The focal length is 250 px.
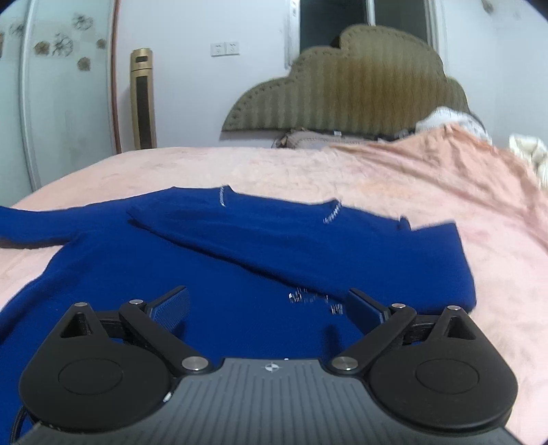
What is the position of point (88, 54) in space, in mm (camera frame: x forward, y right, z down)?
(896, -1030, -988)

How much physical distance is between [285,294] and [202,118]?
149.1 centimetres

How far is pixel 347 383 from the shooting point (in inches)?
1.95

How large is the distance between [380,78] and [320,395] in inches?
68.25

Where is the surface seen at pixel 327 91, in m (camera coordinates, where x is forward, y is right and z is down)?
(1.345, 0.334, -0.829)

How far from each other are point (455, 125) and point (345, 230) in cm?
71.3

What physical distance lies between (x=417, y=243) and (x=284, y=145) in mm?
1226

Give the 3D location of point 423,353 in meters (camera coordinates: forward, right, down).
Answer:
(0.055, 0.041, 0.034)

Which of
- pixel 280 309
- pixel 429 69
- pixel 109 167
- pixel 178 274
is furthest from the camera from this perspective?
pixel 429 69

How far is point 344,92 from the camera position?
4.421ft

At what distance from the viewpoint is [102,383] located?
0.135 ft

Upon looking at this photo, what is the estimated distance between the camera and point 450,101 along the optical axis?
135.2cm

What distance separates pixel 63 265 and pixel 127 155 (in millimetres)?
647

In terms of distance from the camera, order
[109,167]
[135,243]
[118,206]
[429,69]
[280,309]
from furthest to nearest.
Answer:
[429,69], [109,167], [118,206], [135,243], [280,309]

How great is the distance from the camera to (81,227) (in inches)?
10.95

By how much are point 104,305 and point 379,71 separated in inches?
68.29

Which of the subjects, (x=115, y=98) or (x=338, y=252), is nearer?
(x=338, y=252)

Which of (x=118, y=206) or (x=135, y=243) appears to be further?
(x=118, y=206)

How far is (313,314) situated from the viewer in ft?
0.59

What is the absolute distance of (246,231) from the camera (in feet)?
0.90

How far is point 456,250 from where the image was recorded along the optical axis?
216 millimetres

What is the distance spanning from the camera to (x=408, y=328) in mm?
76

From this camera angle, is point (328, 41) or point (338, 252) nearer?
point (338, 252)
